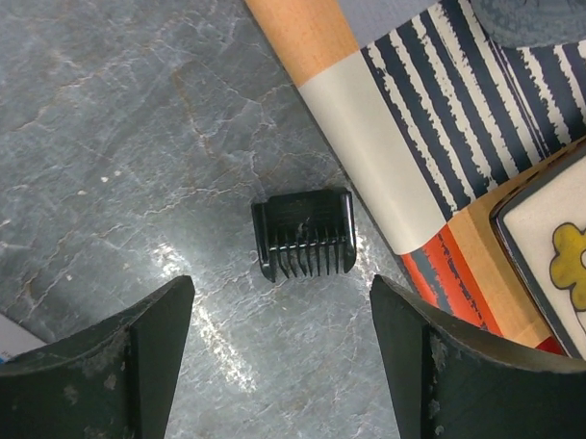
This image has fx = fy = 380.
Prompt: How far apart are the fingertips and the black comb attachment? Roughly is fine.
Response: Roughly 0.04 metres.

